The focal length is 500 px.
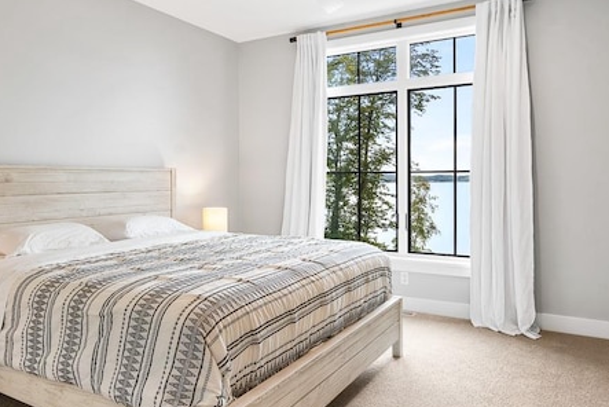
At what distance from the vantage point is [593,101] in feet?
12.5

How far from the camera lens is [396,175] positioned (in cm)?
470

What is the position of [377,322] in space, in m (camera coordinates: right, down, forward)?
(0.43, 0.70, 3.02)

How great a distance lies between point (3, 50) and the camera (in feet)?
10.1

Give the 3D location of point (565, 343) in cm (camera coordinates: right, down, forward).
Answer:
(188, 100, 375)

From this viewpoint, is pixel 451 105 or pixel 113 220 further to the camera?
pixel 451 105

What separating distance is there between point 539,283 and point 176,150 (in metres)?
3.27

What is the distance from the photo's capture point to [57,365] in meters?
2.01

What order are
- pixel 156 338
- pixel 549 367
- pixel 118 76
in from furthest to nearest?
pixel 118 76 → pixel 549 367 → pixel 156 338

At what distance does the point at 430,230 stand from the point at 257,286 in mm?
2813

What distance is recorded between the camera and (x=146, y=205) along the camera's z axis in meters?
4.11

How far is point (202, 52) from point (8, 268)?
3100 millimetres

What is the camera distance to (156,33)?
428 centimetres

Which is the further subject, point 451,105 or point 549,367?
point 451,105

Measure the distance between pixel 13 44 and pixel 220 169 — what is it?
2.38 metres

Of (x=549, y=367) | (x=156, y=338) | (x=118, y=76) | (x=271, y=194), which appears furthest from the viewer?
(x=271, y=194)

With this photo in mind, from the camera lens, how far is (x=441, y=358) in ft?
11.2

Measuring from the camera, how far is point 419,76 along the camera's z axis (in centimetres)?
455

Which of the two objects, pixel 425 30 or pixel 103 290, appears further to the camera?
pixel 425 30

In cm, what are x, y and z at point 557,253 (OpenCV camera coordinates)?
(194, 38, 397)

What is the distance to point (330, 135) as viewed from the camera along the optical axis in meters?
4.99

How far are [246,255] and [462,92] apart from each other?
2.64 m

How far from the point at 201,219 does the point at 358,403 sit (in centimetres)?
269
